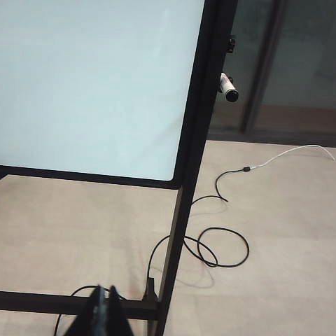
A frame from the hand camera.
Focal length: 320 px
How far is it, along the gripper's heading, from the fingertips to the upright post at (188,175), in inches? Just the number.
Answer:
14.2
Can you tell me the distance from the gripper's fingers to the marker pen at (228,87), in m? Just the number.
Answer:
0.356
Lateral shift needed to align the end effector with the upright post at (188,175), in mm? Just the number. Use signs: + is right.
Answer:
85
